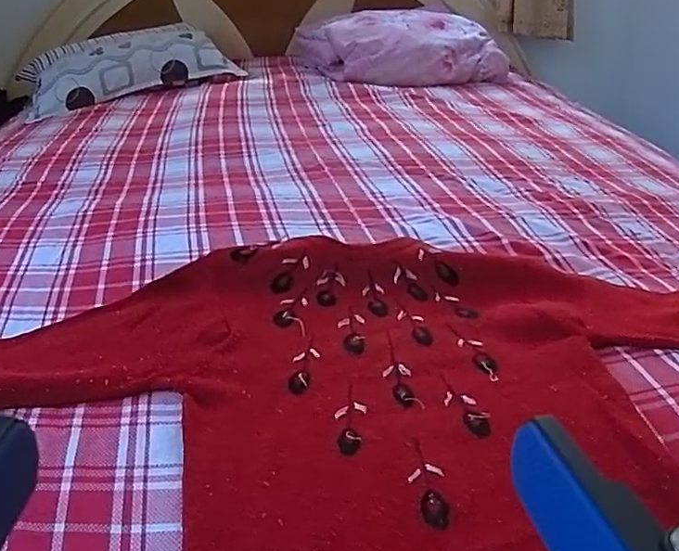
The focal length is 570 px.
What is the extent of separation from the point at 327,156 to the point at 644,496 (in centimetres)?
77.3

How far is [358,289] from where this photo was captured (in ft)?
1.97

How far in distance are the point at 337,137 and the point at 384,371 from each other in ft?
2.25

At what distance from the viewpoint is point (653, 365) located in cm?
48.1

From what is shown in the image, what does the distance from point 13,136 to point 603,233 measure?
48.86 inches

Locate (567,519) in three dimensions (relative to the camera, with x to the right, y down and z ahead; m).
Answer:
(0.042, 0.044, 0.090)

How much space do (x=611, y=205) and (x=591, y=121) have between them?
59.1 centimetres

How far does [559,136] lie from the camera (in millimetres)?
1153

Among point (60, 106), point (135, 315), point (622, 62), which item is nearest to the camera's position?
point (135, 315)

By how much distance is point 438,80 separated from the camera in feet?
4.99

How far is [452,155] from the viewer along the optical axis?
39.39 inches

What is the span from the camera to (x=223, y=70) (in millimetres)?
1508

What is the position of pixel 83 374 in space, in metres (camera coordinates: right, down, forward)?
(-0.224, 0.089, 0.458)

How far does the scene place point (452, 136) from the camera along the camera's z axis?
3.577 feet

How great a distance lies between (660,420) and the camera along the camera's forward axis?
1.367 feet

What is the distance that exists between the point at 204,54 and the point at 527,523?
147.7cm

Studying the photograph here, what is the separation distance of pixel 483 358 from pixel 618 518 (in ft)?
1.41

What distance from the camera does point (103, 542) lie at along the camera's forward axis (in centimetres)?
32.6

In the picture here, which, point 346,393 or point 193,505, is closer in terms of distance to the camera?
point 193,505

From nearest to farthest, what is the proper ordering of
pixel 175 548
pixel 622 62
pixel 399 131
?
1. pixel 175 548
2. pixel 399 131
3. pixel 622 62

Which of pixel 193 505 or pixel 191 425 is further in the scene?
pixel 191 425

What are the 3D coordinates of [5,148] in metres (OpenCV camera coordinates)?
(-0.725, -0.277, 1.062)

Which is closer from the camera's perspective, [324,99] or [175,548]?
[175,548]
